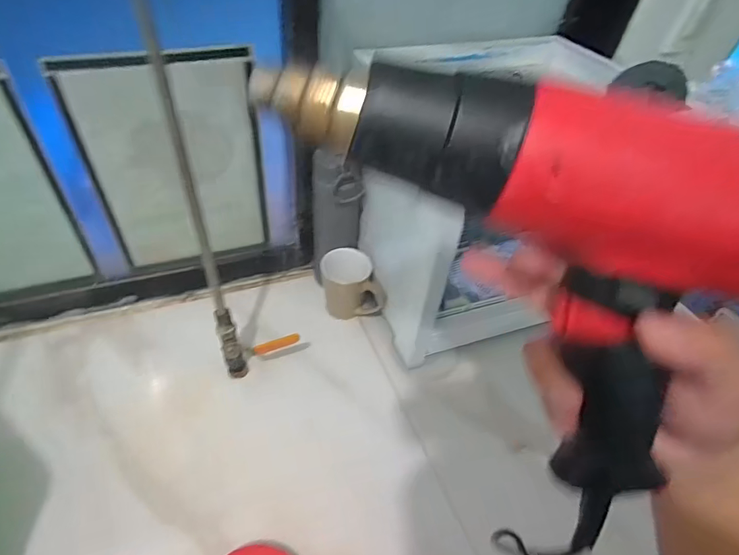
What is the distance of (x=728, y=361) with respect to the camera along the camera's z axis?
0.200m

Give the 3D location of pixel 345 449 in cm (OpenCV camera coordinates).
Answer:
(-3.7, 24.2, 59.1)

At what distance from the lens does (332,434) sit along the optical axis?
0.604 metres

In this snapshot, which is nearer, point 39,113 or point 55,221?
point 39,113

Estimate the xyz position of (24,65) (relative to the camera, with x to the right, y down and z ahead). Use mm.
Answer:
(-377, -230, 458)

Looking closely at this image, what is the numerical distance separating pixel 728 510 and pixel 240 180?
637 mm

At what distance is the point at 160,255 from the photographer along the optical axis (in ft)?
2.221

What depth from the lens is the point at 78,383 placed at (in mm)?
599

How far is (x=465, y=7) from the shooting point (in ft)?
2.538

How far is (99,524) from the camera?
0.472 meters

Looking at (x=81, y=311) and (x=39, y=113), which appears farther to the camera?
(x=81, y=311)

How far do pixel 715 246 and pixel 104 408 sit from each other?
2.171ft

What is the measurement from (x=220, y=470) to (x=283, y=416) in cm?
11.1

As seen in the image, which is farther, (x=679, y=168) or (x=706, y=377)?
(x=706, y=377)

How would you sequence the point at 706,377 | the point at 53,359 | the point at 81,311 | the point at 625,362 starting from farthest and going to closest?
the point at 81,311, the point at 53,359, the point at 625,362, the point at 706,377

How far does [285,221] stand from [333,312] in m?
0.174

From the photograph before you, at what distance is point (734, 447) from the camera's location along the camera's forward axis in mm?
243

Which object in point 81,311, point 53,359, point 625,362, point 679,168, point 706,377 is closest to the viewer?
point 679,168

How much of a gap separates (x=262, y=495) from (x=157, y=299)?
388 mm

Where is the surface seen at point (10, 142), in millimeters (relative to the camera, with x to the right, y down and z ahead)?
(-428, -159, 494)

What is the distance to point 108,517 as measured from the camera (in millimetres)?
478

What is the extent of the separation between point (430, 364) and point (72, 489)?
504mm

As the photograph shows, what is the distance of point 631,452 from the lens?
0.798ft
